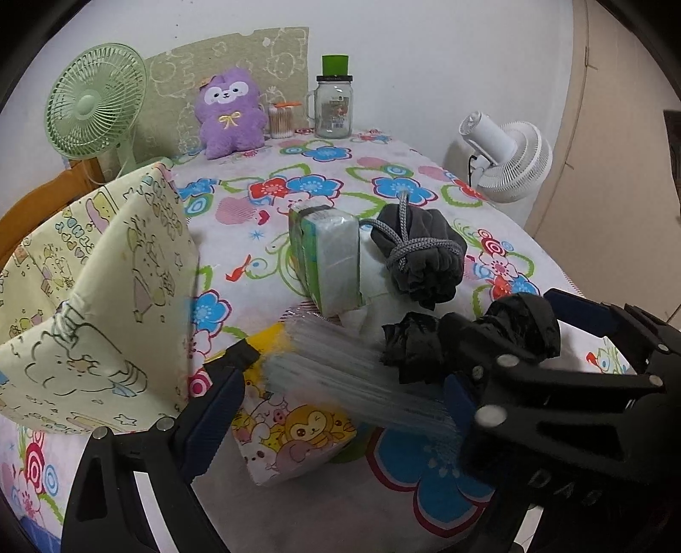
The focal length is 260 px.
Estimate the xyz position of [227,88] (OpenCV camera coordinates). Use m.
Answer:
(-0.230, -0.417, 0.361)

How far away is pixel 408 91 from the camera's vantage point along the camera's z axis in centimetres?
53.4

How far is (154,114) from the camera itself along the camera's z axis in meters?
0.37

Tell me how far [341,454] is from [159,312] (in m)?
0.12

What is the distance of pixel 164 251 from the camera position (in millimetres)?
130

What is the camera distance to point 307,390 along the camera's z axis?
4.37 inches

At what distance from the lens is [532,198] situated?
0.93 metres

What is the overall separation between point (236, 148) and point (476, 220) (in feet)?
1.45

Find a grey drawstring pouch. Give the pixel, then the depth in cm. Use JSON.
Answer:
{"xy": [422, 259], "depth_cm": 13.1}

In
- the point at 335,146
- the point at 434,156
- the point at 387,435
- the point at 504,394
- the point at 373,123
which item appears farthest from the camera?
the point at 434,156

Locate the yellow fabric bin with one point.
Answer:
(98, 297)

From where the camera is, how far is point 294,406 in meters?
0.11

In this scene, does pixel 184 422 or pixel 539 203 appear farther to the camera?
pixel 539 203

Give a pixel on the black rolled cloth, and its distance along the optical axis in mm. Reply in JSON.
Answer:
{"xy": [415, 347], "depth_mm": 115}

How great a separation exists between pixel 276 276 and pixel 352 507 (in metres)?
0.17

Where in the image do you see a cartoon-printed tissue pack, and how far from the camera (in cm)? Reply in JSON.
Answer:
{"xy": [294, 438], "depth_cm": 9.8}

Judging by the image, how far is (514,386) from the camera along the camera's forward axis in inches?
2.34

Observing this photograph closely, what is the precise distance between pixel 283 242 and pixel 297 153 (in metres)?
0.26

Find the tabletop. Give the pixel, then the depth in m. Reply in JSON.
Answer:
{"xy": [324, 178], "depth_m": 0.320}

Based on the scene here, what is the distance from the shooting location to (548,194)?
2.806ft

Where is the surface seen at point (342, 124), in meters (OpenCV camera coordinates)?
(-0.001, -0.345, 0.443)

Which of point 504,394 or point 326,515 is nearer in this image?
point 504,394
